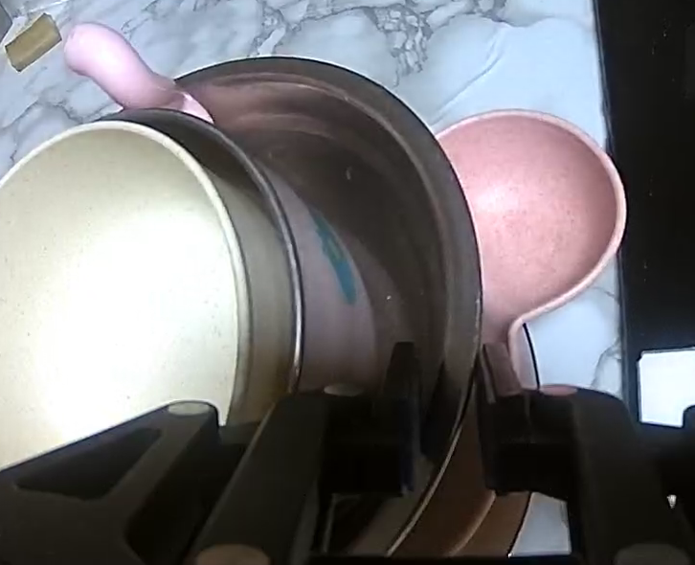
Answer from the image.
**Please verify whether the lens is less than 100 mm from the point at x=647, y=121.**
nope

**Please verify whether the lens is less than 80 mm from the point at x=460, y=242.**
nope

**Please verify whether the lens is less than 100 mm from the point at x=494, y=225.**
nope

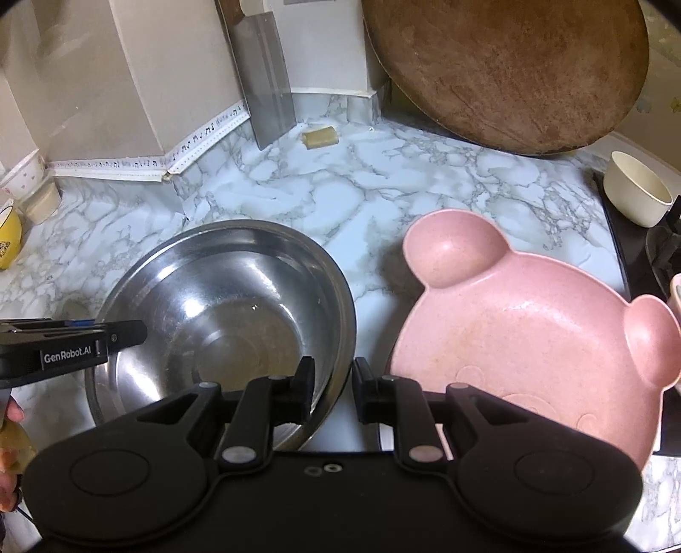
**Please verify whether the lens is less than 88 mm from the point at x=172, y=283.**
nope

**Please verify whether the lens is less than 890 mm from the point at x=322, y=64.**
yep

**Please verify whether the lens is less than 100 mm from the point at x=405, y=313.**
nope

